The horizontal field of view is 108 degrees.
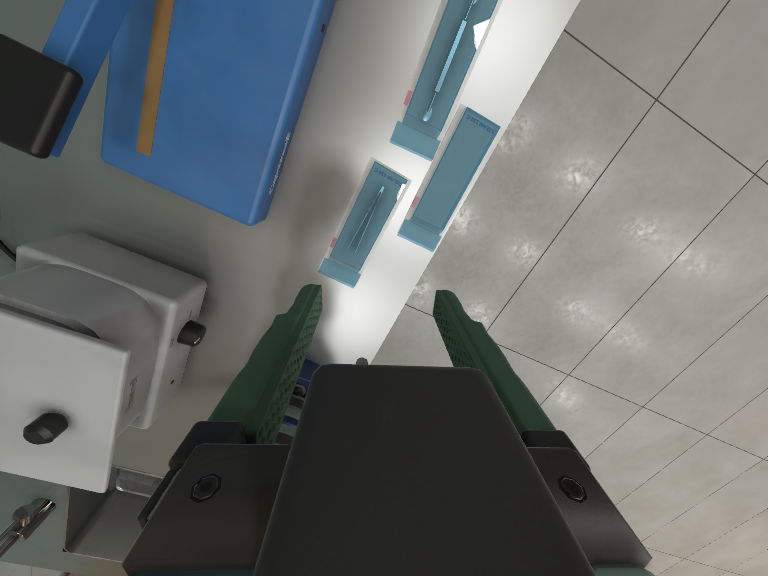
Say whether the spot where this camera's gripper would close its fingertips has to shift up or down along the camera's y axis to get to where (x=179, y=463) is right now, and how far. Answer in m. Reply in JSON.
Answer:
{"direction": "down", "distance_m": 0.031}

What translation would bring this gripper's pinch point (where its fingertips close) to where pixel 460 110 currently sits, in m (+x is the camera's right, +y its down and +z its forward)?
(0.095, -0.219, 0.166)

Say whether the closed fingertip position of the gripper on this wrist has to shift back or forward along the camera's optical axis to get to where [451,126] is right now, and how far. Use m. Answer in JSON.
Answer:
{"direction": "forward", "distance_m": 0.172}

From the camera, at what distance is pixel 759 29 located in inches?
39.56

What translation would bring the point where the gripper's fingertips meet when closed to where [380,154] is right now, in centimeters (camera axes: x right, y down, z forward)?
(-0.1, -17.5, 18.3)

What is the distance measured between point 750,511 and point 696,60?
11.230 feet

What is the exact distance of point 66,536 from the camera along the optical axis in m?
0.65

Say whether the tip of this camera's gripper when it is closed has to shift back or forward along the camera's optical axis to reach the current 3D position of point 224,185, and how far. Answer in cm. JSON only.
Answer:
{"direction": "forward", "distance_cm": 14.6}

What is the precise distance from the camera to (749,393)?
1.73m

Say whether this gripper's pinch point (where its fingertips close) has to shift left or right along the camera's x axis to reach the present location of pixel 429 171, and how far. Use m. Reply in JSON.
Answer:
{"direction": "right", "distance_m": 0.062}

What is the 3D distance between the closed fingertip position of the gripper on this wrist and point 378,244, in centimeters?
24.0

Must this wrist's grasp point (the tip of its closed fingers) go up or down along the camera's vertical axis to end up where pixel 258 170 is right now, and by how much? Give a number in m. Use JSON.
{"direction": "up", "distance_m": 0.137}

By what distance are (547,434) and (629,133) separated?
156.1cm

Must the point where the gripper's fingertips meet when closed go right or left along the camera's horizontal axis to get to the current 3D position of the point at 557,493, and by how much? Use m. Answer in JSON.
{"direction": "right", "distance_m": 0.036}

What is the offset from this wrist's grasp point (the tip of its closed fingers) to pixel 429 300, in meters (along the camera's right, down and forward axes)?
(0.231, 0.055, 1.231)

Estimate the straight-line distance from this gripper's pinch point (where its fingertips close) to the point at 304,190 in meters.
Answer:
0.26

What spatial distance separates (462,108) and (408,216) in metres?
0.14

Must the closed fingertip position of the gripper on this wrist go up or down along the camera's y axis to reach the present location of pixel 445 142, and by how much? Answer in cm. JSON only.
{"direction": "up", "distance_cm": 18.8}

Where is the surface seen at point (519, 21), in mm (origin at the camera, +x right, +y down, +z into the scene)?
(147, -289, 304)

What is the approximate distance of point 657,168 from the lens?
118.3 centimetres
